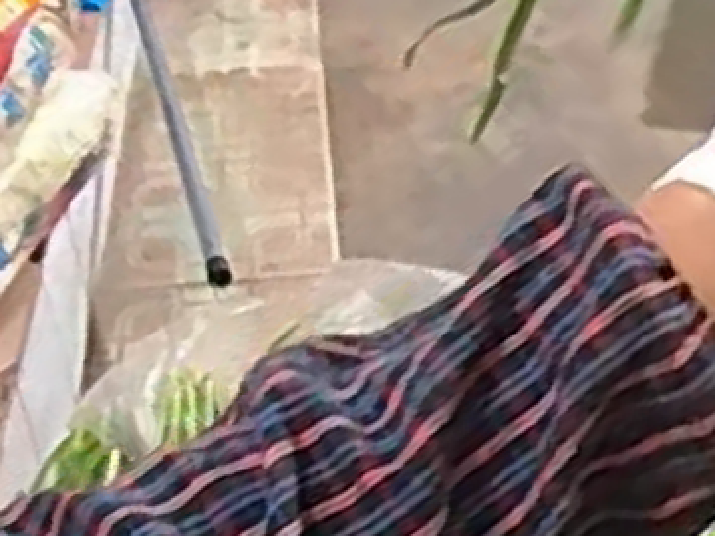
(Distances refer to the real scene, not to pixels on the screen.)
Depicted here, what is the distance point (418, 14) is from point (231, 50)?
0.59 meters

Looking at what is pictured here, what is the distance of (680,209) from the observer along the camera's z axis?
0.37m

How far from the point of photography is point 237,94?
187.2 cm

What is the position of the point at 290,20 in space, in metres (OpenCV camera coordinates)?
(-0.095, -0.353, 2.050)

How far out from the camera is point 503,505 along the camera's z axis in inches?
14.14

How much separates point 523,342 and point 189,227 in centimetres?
127.7

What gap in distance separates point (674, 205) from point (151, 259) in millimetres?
1178

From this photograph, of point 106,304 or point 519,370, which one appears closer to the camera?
point 519,370

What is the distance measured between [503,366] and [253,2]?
5.942ft

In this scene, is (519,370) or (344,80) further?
(344,80)

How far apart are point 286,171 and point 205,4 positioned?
0.56m

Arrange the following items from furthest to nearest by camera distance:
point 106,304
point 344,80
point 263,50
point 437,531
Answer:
point 344,80 → point 263,50 → point 106,304 → point 437,531

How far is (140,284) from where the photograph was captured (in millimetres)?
1503

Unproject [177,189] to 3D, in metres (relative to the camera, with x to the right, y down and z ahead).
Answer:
(-0.205, -0.090, 1.637)

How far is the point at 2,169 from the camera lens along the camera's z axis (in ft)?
3.76

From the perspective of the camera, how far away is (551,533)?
0.35 metres

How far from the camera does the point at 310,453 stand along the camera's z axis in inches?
14.17

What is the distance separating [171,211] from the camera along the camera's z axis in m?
1.63

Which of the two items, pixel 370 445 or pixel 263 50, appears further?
pixel 263 50

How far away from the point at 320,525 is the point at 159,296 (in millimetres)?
1168

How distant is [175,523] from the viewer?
35.5cm

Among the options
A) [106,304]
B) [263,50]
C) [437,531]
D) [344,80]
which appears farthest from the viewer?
[344,80]

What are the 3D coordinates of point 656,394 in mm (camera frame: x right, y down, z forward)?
(71, 30, 348)
